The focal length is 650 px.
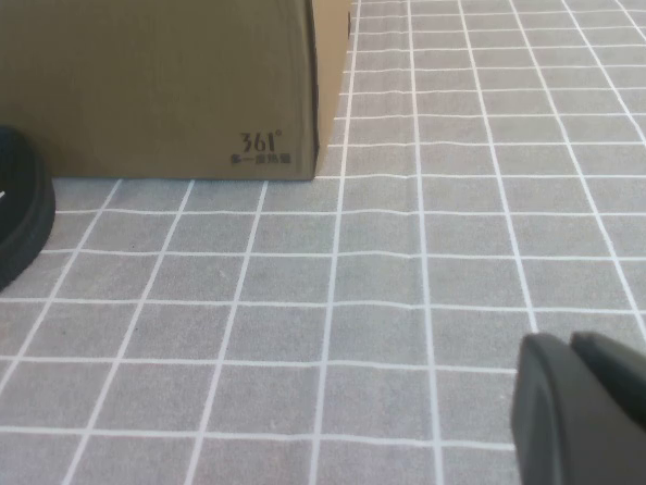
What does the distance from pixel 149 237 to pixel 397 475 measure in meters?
0.202

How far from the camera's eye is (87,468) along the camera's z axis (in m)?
0.258

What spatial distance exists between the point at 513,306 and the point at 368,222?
98 millimetres

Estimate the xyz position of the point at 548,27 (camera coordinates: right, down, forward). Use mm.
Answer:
(198, -188, 587)

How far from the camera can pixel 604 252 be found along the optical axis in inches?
13.77

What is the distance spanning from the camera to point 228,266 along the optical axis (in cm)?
35.2

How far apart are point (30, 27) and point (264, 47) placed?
0.130 meters

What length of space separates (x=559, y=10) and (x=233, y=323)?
0.470 meters

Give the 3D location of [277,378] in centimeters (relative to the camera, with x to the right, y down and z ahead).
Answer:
(-2.0, 6.1, 29.0)

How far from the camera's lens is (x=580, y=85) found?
49.9 centimetres

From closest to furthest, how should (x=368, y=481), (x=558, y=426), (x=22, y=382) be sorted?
(x=558, y=426)
(x=368, y=481)
(x=22, y=382)

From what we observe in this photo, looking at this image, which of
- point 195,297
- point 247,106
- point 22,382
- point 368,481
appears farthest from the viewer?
point 247,106

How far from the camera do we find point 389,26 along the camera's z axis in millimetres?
606

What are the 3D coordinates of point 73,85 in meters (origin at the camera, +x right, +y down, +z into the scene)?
(-0.145, -0.091, 0.383)

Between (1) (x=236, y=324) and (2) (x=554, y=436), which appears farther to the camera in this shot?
(1) (x=236, y=324)

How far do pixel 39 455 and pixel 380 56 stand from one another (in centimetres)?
41.4

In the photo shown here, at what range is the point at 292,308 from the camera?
1.065 feet

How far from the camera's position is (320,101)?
38.4cm

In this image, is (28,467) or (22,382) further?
(22,382)

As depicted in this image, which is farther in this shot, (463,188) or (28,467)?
(463,188)

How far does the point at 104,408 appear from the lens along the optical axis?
11.08 inches

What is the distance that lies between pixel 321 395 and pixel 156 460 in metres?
0.073

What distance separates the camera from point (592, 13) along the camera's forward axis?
607mm
